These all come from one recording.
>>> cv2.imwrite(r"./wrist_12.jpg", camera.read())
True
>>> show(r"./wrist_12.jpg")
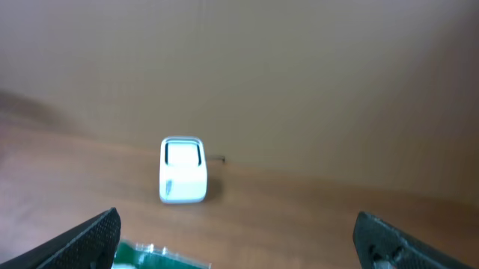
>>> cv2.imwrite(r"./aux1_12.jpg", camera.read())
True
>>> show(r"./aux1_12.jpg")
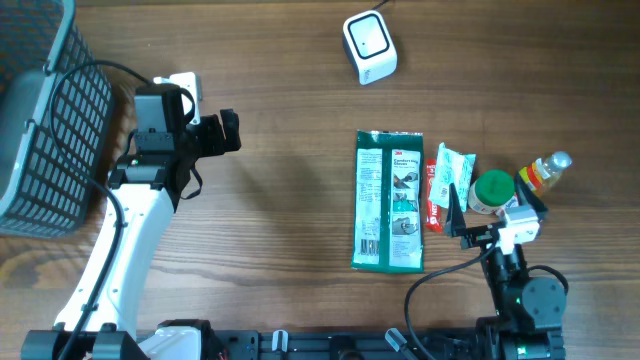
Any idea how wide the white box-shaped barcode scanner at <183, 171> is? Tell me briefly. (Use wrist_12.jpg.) Best guess: 8.7 centimetres.
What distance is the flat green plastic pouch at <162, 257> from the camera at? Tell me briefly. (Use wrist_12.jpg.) Maybe 33.5 centimetres.
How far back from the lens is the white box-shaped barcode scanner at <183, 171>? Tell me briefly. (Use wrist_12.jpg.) I'd estimate 45.7 centimetres.
